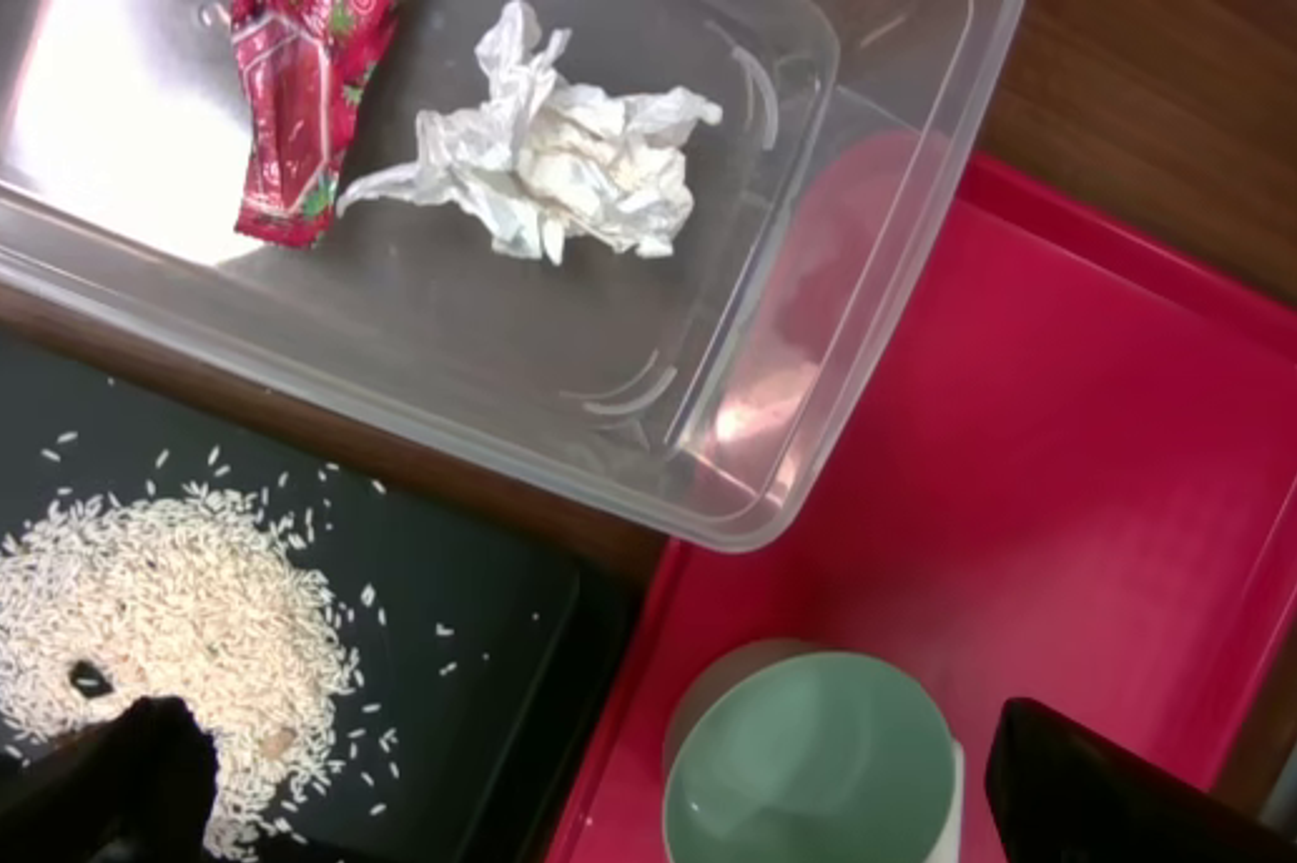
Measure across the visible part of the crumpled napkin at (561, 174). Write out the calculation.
True size ≈ 8.8 cm
Edges: (443, 113), (676, 235)
Apparent size = sqrt((676 - 443)^2 + (235 - 113)^2) = 263 px
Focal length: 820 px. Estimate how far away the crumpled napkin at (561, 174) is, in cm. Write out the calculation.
Depth = focal length * true size / apparent size = 820 * 8.8 / 263 = 27.4 cm
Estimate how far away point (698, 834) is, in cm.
34.3
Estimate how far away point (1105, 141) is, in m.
0.338
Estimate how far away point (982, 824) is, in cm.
38.3
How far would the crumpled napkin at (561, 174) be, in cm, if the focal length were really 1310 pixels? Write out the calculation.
Depth = focal length * true size / apparent size = 1310 * 8.8 / 263 = 43.8 cm
